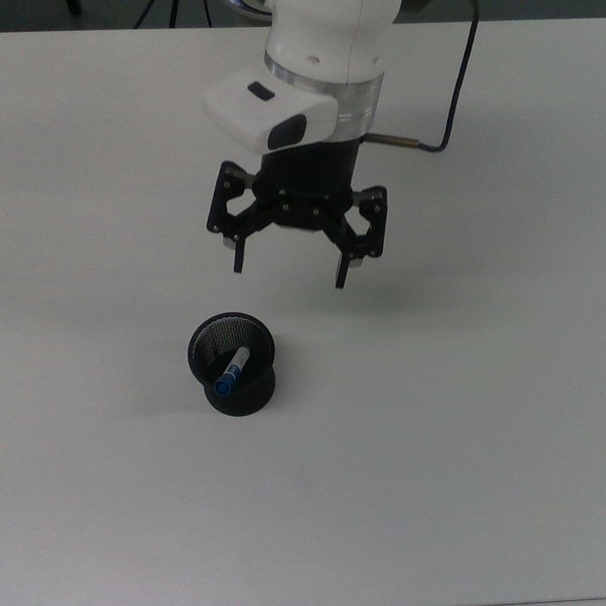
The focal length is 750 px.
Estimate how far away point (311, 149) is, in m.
0.552
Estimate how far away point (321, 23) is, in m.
0.488
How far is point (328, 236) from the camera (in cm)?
62.8
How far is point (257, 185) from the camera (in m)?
0.606
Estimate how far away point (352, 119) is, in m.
0.537
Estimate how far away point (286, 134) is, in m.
0.513
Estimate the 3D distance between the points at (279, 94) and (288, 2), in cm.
5.8
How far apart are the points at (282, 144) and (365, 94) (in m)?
0.074
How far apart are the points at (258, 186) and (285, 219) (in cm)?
3.7
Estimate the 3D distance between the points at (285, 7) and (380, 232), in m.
0.203
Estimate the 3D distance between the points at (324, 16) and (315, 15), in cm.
0.6
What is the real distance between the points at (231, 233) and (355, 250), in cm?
10.7
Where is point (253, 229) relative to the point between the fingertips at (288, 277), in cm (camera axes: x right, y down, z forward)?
-2.5, -3.8, -5.5
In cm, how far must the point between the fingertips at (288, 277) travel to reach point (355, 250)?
7.2
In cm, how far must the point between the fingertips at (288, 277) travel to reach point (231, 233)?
7.3
